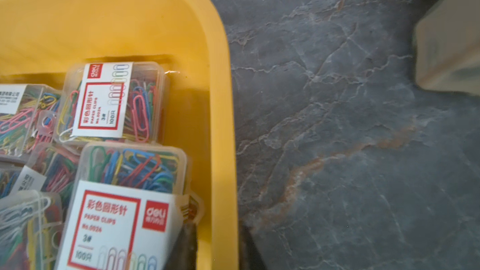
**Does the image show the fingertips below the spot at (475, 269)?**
no

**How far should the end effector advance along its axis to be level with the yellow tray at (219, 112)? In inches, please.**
0.2 in

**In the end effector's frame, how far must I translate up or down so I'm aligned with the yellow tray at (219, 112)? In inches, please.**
up: 2.0 in

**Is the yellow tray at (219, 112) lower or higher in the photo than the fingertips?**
higher

